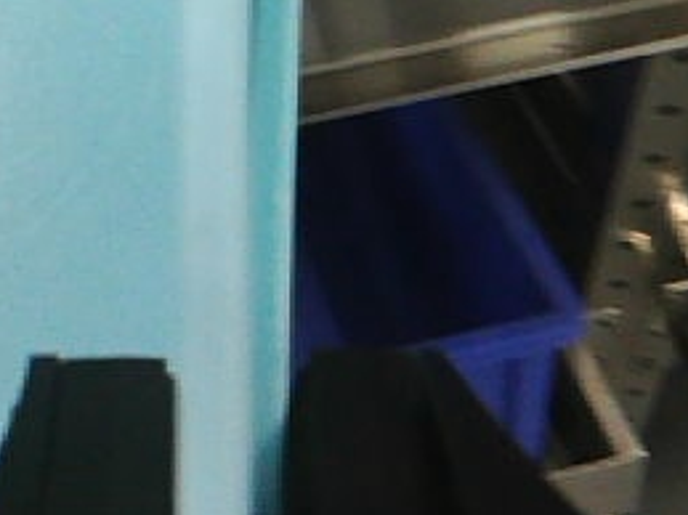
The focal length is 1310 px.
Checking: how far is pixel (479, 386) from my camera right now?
Approximately 90.1 centimetres.

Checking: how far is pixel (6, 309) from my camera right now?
Approximately 22.7 centimetres.

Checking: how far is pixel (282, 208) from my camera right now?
Approximately 14.6 centimetres.

